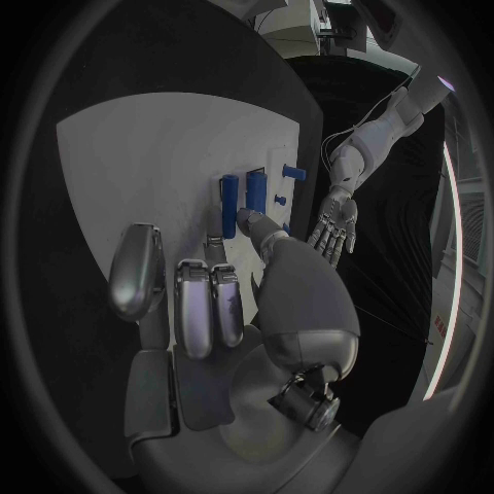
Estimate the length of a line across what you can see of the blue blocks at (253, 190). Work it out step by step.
Real size ≈ 2.5 cm
Opposite edges: (246, 190), (266, 190)
Apparent size = 266 - 246 = 20 px
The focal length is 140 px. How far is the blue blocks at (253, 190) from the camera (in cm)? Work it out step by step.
Depth = focal length · real size / apparent size = 140 · 2.5 / 20 = 17.5 cm
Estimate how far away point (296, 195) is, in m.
0.409
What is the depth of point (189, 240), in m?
0.141
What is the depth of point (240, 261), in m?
0.225
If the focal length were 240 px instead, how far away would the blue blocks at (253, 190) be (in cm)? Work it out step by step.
Depth = focal length · real size / apparent size = 240 · 2.5 / 20 = 30.0 cm
